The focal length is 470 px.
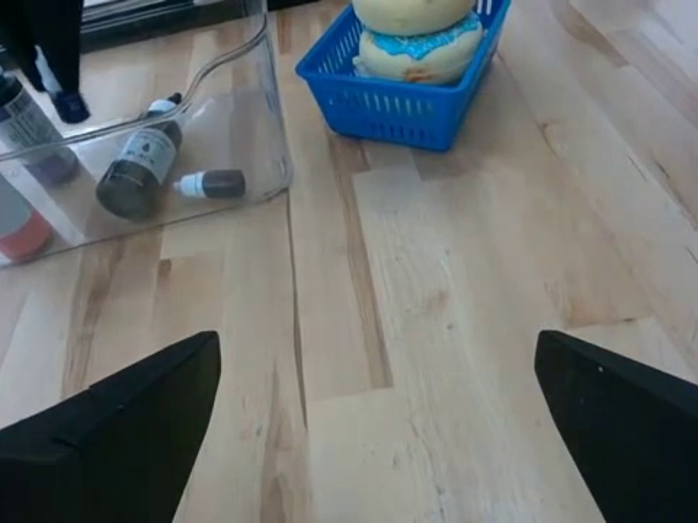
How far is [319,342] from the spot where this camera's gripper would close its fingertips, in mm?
141

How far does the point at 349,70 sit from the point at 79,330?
0.840 ft

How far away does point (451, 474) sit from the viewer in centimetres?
19.9

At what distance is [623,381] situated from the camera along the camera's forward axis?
0.264 ft

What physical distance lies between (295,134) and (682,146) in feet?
0.843

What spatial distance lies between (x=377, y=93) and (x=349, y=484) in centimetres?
22.4

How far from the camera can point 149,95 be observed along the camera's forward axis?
42.8 cm

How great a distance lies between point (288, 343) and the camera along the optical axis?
0.249 m

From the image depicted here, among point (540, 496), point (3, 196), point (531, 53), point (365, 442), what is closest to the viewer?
point (540, 496)

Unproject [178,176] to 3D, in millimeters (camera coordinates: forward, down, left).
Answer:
(288, -52, 106)

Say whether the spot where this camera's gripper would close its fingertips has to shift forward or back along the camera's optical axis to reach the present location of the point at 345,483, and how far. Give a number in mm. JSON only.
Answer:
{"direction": "forward", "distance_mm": 93}

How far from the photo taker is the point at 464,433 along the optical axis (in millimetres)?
209

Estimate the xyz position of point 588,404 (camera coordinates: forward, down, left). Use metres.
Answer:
(0.089, 0.027, -0.045)

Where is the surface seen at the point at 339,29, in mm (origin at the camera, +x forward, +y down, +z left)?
(337, -166, 7)

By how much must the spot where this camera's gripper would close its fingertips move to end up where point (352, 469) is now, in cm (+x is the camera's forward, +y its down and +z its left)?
(9.6, 7.1, 0.6)

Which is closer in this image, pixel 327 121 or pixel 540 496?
pixel 540 496

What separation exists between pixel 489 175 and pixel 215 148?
171mm

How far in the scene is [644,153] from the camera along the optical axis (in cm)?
29.7

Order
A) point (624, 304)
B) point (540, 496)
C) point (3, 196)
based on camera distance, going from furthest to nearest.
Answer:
point (3, 196), point (624, 304), point (540, 496)

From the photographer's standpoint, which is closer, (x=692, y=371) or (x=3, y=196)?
(x=692, y=371)

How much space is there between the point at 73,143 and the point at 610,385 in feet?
0.893

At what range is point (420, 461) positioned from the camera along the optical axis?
0.670 ft

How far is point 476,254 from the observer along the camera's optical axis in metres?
0.267

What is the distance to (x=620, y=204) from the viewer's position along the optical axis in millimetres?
275

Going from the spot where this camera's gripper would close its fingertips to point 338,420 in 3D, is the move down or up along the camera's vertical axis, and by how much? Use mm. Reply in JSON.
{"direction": "down", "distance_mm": 55}

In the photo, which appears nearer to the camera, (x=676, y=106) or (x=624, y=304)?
(x=624, y=304)

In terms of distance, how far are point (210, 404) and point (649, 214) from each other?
0.875 feet
